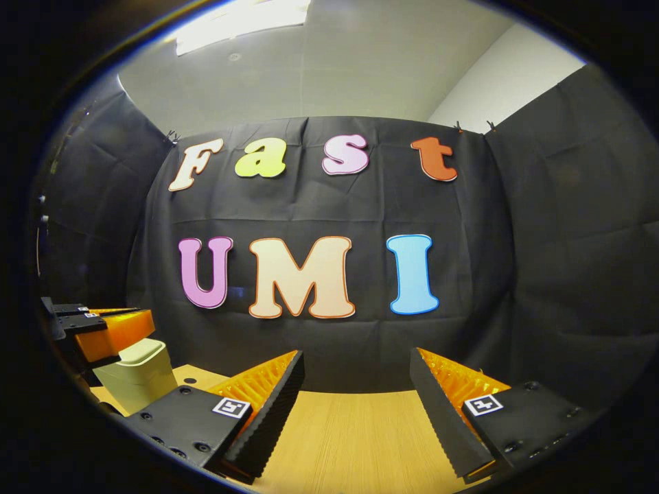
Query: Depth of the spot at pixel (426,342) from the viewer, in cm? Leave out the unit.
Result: 60.7
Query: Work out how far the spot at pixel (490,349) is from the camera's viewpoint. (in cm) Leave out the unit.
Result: 57.2
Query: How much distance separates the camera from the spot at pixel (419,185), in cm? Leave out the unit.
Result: 78.0
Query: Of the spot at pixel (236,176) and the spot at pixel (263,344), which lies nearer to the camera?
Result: spot at pixel (263,344)
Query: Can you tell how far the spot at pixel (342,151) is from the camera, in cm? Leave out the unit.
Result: 85.8
